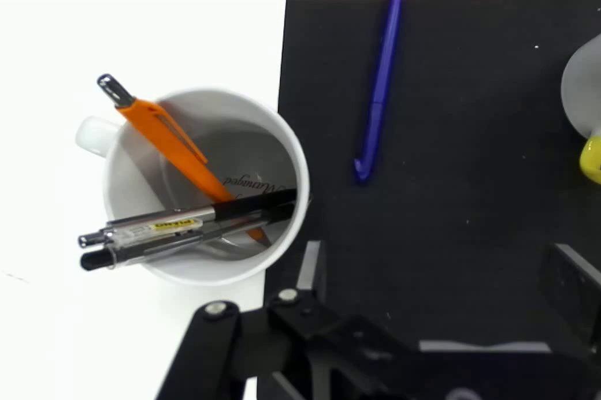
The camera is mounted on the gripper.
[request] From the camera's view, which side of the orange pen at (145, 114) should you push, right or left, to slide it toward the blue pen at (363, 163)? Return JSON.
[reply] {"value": "left"}
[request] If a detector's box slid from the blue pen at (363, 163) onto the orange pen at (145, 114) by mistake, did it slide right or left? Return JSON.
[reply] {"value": "left"}
